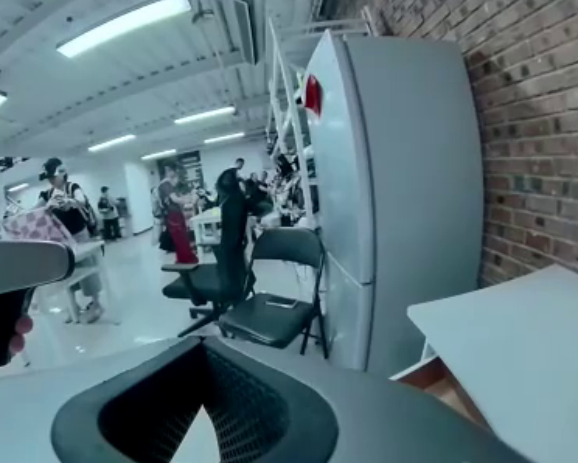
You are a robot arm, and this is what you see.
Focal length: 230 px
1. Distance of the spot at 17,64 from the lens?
1.01m
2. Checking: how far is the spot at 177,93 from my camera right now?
3.19m
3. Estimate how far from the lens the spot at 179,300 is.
2.06m
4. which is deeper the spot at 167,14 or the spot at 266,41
the spot at 266,41
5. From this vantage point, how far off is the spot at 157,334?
1.55m
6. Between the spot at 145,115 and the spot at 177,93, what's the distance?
0.75m
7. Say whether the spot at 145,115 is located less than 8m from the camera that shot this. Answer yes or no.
yes
